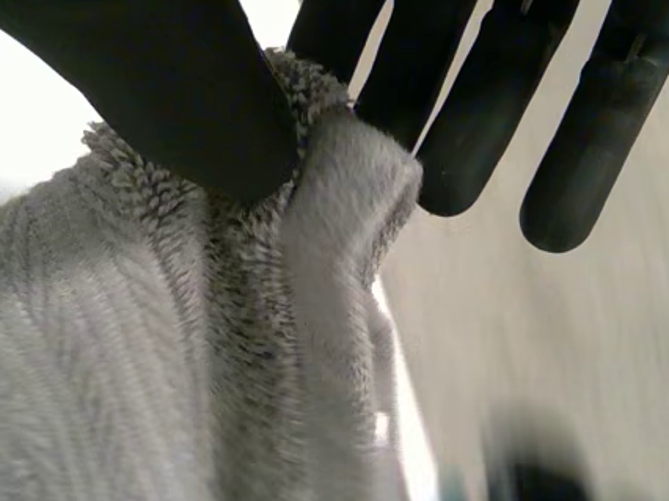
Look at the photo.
Find out if the spot at pixel [398, 294] is farther than 40 centimetres from the camera
Answer yes or no. yes
Tell me the distance from the camera to the spot at pixel [459, 269]. In cm, please. 63.5 centimetres
How far is the spot at pixel [581, 13] from the spot at pixel [511, 291] (cm)? 27.8 centimetres
